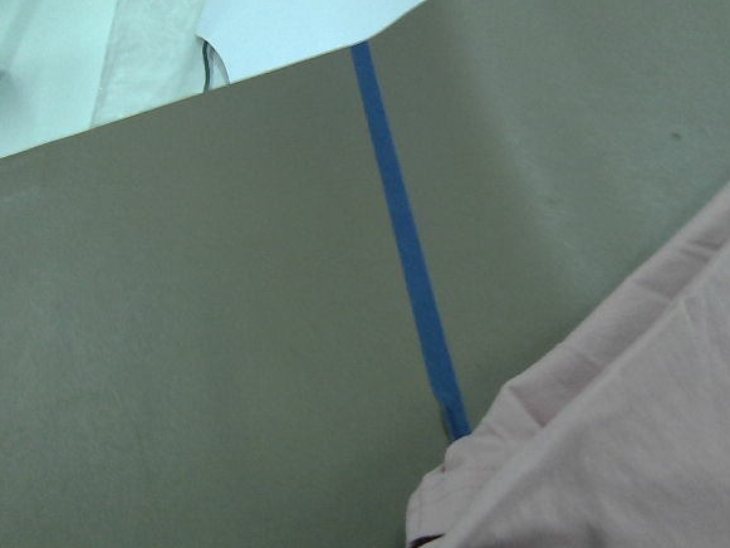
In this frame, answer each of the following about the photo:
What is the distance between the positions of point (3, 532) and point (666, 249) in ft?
0.941

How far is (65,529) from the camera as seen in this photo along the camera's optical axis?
230 millimetres

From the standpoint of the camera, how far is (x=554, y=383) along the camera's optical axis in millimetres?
204

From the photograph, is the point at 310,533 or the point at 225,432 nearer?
the point at 310,533

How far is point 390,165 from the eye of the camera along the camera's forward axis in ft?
0.903

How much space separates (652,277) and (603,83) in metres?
0.101

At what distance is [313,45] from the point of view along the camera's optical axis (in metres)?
0.485

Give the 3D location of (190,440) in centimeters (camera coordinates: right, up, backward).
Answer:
(-7.0, -6.7, -23.5)

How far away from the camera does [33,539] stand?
23.2 cm

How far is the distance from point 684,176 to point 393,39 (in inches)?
6.39

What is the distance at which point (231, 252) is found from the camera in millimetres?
275

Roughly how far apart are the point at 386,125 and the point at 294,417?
147 mm

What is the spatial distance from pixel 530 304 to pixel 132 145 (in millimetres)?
234

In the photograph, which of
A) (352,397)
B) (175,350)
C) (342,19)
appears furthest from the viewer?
(342,19)

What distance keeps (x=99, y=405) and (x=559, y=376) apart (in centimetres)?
19.1

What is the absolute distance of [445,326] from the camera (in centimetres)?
23.0

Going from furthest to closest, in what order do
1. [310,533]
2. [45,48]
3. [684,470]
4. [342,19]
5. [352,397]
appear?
[45,48] → [342,19] → [352,397] → [310,533] → [684,470]

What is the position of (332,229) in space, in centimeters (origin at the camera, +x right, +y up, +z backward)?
(-1.5, 2.0, -26.6)

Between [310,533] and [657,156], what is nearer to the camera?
[310,533]

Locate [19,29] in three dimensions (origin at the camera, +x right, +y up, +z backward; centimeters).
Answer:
(-36.3, 25.7, -61.9)

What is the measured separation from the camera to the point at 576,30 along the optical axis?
28.6 cm

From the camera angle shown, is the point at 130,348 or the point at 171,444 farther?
the point at 130,348

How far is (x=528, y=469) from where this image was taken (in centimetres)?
18.6
